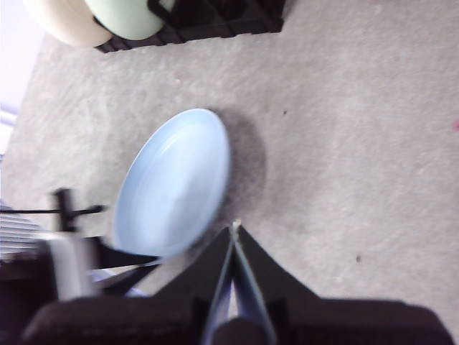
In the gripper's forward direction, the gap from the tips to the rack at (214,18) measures 13in.
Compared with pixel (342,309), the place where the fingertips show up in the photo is higher.
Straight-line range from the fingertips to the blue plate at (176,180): 12in.
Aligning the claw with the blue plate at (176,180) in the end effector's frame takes 3in to the left and 4in down.
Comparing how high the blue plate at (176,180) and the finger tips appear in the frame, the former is higher.
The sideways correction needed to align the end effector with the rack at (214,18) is 1in to the left.
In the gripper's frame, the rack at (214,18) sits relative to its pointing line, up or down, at 4in up.
